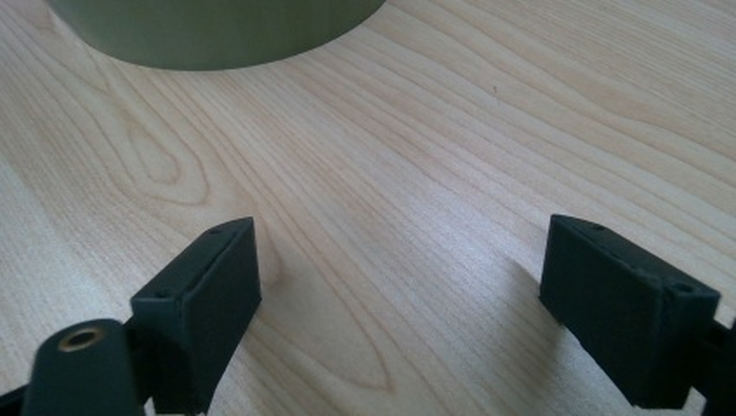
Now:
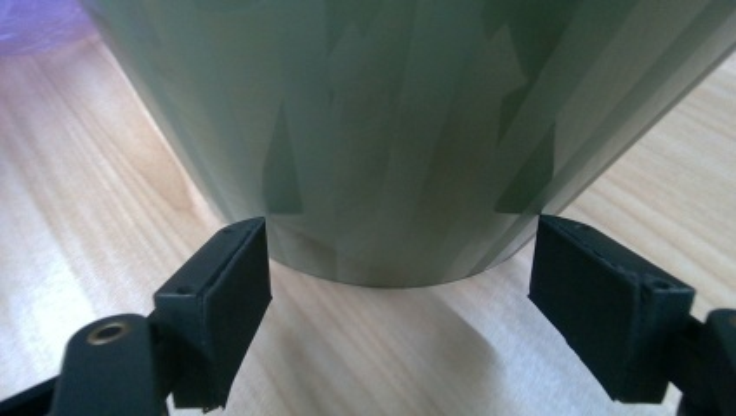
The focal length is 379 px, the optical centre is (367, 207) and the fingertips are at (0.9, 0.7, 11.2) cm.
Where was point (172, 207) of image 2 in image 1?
[35, 27]
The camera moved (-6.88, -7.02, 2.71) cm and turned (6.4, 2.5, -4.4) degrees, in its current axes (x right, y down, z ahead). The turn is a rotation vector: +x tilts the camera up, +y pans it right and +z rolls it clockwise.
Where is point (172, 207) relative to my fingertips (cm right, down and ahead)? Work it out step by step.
Match in image 1: (35, 27)
Lens distortion: small
Corrected for the turn = (35, 27) rotated by (-6.4, -2.5, 4.4) degrees = (36, 46)
Parallax in y = 46 - 207 = -161 px
Pixels from centre = 46 - 207 = -161 px
Depth = (focal length × move down - pixels from centre × move ahead) / parallax = (379 × (-7.02) - (-161) × 2.71) / (-161) = (-2660.58 - (-436.31)) / (-161) = -2224.27 / (-161) = 13.8 cm
Right of the camera = (x - centre x) × depth / focal length = (172 - 367) × 13.8 / 379 = -7.1 cm
Down from the camera = (y - centre y) × depth / focal length = (207 - 207) × 13.8 / 379 = 0.0 cm
Offset = (right, down, depth) - fingertips = (-7.1, 0.0, 13.8) - (0.9, 0.7, 11.2) = (-8.0, -0.7, 2.6) cm
Between the fingers? no
